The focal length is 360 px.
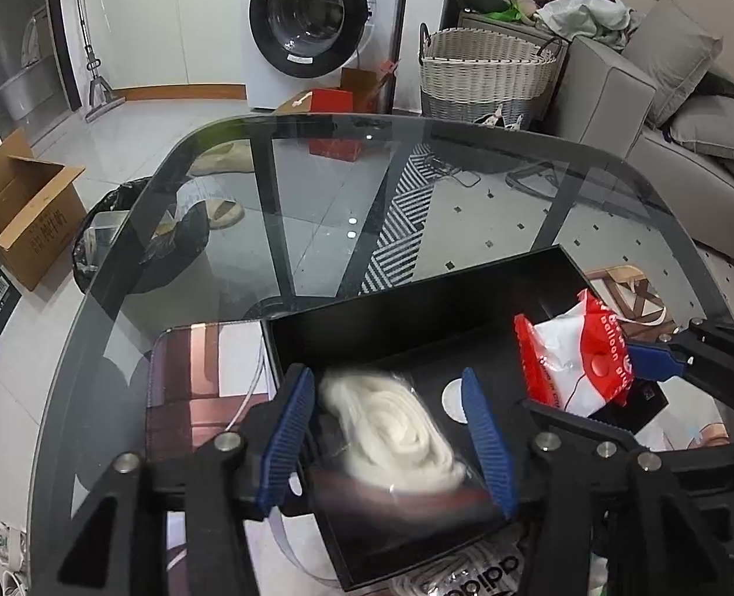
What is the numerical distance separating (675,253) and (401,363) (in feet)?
1.336

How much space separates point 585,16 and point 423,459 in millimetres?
1464

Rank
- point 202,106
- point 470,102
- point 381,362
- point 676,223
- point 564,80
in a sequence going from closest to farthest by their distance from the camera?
1. point 381,362
2. point 676,223
3. point 470,102
4. point 564,80
5. point 202,106

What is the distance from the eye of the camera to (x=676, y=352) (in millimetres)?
117

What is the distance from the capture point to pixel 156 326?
0.250 m

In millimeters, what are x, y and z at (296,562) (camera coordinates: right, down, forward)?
(-38, 135, 145)

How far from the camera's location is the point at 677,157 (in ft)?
2.447

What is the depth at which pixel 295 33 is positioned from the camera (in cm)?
99.2

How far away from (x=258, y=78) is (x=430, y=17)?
2.214ft

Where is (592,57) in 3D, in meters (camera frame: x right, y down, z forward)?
(0.687, -0.735, 0.752)

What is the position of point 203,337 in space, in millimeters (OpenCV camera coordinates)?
(-108, 27, 218)

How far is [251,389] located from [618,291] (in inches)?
11.72

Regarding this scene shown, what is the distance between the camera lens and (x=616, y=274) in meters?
0.270

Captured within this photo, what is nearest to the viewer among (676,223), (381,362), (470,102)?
(381,362)

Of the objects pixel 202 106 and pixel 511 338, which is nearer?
pixel 511 338

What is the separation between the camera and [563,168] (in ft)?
1.355

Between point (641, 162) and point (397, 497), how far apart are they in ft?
3.918

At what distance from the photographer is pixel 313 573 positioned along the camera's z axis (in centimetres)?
14.2

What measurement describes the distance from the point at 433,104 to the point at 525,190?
2.293ft

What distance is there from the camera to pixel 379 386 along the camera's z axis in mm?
182

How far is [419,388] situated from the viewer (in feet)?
0.617

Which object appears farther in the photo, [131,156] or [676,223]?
[131,156]
